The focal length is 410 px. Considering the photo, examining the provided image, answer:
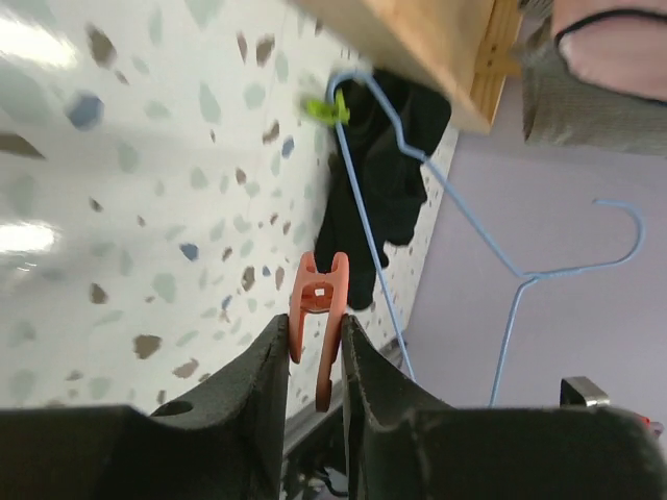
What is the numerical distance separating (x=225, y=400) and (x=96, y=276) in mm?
148

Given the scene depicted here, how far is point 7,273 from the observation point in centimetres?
15.7

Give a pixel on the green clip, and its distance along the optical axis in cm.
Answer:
(325, 107), 30.3 cm

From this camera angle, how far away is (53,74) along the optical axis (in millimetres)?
151

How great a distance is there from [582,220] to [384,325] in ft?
1.188

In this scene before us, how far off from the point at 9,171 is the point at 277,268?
19.7cm

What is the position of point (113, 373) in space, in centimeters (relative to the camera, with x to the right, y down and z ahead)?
(-12.1, 6.4, 21.4)

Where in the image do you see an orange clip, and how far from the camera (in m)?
(336, 321), 0.142 m

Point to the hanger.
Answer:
[367, 230]

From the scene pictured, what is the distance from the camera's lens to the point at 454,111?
529 millimetres

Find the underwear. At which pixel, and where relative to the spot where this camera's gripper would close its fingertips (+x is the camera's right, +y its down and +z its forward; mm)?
(380, 188), offset (45, -84, 224)

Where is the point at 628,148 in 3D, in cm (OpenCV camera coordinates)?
(35.3, -12.8, 49.2)

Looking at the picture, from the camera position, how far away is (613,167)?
62.6 cm

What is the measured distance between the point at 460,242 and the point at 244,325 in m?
0.527

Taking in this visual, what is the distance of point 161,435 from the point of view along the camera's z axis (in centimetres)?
4.1

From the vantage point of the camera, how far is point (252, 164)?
264 millimetres

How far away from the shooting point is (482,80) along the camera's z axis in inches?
26.26

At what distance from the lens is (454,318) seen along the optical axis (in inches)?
29.75

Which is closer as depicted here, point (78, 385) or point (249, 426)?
point (249, 426)

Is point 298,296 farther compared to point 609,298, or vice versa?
point 609,298

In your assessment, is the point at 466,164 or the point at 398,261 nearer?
the point at 398,261
